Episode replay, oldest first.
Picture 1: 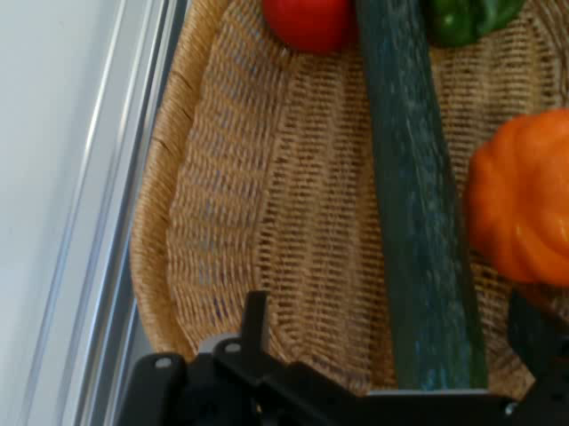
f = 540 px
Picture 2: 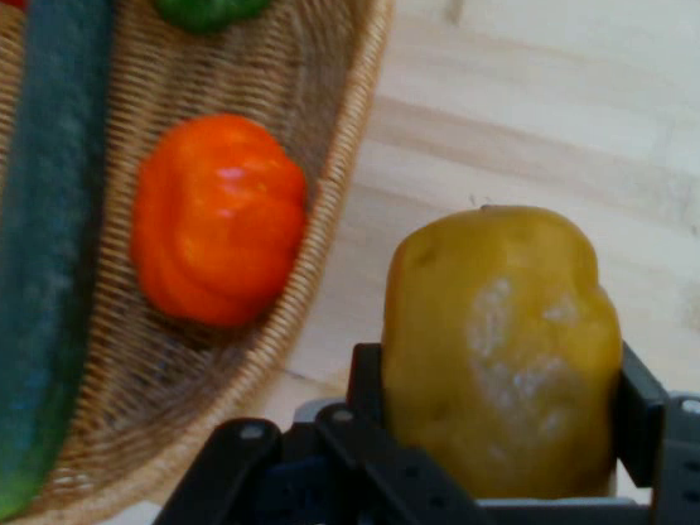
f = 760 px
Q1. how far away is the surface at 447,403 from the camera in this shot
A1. 15.4 centimeters.

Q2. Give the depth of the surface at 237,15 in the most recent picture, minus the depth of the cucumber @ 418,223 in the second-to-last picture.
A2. 12.1 centimeters.

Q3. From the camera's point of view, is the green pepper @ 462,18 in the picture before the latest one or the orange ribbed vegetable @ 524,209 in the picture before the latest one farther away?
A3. The green pepper.

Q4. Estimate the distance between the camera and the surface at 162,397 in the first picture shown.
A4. 10.8 centimeters.

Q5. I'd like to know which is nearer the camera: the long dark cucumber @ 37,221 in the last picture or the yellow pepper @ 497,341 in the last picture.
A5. The yellow pepper.

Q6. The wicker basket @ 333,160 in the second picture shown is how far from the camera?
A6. 27.8 centimeters.

